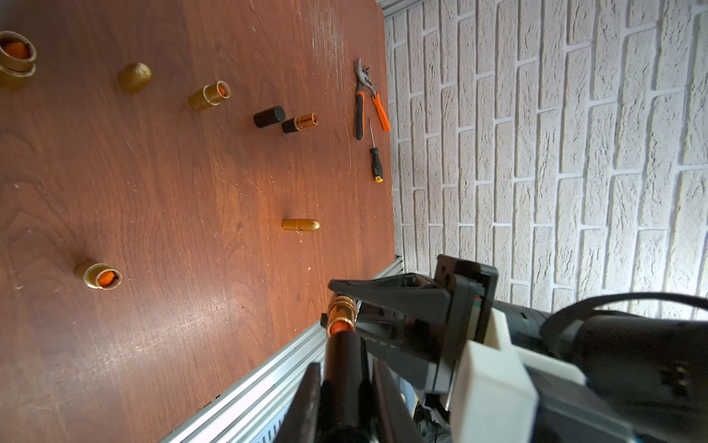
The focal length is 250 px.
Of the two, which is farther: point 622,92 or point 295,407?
point 622,92

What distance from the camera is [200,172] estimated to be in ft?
1.012

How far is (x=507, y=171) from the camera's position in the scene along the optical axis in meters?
0.669

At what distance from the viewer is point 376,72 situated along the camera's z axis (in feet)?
2.245

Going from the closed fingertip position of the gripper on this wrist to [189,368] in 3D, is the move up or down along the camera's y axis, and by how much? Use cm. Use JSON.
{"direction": "down", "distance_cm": 11.0}

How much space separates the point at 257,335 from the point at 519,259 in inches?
27.13

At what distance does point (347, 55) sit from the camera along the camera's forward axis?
565 millimetres

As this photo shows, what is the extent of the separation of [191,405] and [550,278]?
81.1 cm

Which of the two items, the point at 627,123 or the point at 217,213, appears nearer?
the point at 217,213

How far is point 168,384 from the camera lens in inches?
11.18

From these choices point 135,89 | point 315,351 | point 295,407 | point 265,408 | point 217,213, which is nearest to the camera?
point 295,407

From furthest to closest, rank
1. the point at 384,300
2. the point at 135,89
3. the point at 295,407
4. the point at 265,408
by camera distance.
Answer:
the point at 265,408, the point at 135,89, the point at 384,300, the point at 295,407

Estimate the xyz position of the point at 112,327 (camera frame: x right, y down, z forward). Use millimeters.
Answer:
(-232, 91, 243)

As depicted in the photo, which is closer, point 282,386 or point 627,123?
point 282,386

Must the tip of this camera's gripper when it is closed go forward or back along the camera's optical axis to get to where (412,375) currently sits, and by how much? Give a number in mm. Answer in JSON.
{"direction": "forward", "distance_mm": 71}

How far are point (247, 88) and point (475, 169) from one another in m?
0.621

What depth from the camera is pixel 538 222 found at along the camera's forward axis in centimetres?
65.0

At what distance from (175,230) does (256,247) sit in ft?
0.365

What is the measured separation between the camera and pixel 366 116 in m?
0.644

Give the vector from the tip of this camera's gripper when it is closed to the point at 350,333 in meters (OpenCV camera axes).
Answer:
(0.001, -0.011, 0.004)

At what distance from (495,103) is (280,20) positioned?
0.564 metres

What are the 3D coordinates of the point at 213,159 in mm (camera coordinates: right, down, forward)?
(-175, -83, 322)

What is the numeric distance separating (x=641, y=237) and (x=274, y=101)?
81.2 cm

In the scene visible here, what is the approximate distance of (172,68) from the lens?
0.281 m

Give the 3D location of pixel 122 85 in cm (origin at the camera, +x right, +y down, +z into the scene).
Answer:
(-22.1, -13.1, 24.2)

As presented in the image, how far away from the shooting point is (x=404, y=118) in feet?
2.619

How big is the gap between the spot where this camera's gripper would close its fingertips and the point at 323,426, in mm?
31
